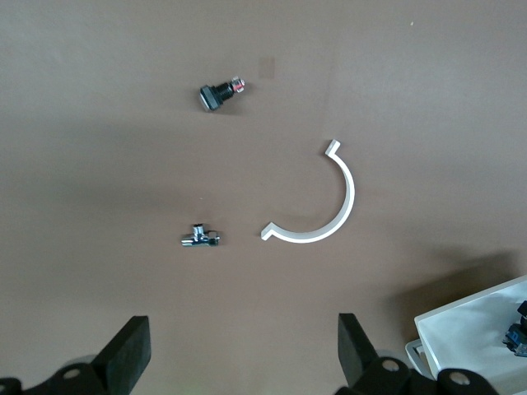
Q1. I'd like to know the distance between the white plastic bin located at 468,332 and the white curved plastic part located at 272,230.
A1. 369 millimetres

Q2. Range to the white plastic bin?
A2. 526 millimetres

